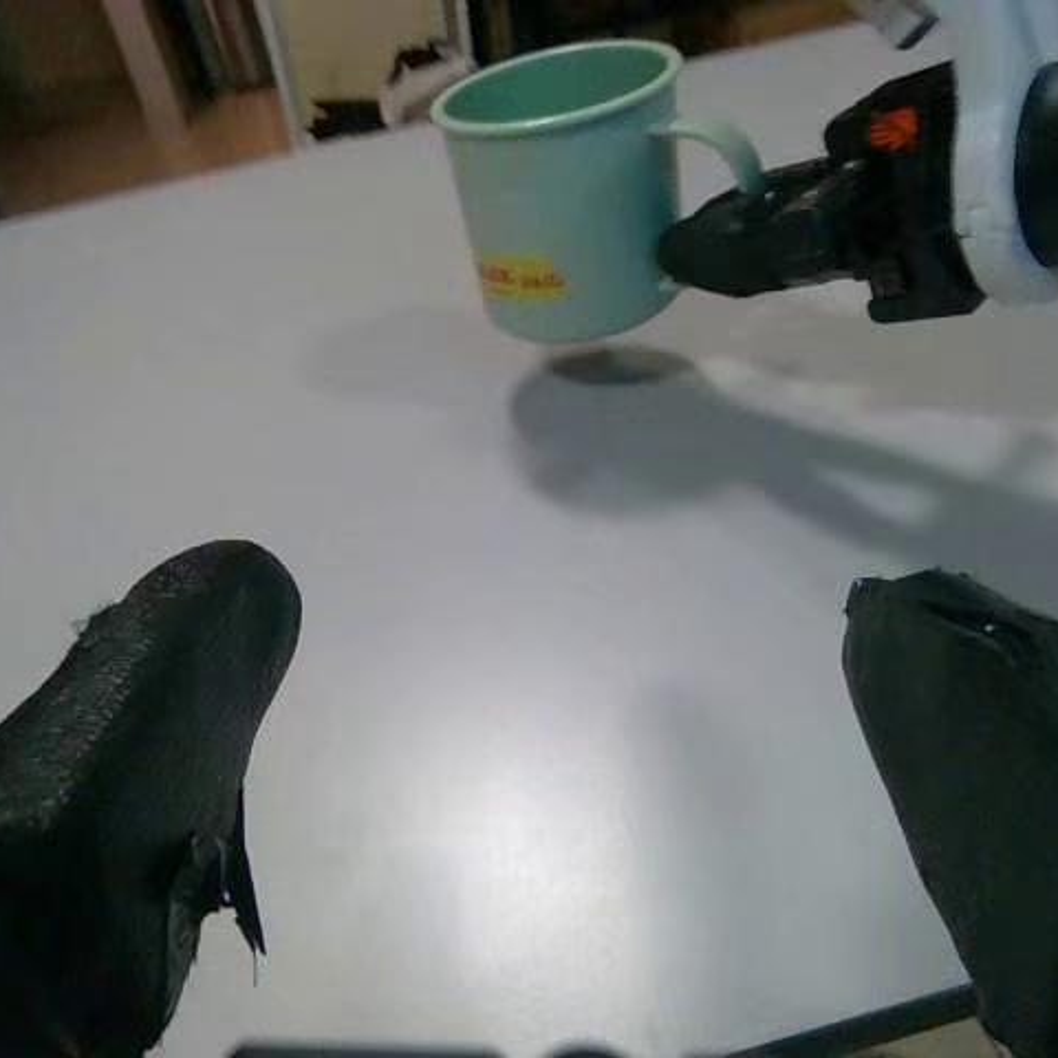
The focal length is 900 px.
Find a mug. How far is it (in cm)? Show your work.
Pixel: (560, 186)
Edges: (466, 224), (749, 146)
Apparent size = sqrt((749 - 466)^2 + (224 - 146)^2) = 294 px
Real size ≈ 9.8 cm
Depth = focal length * real size / apparent size = 900 * 9.8 / 294 = 30.0 cm
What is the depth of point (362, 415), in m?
0.355
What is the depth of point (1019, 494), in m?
0.267
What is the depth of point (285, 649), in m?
0.102
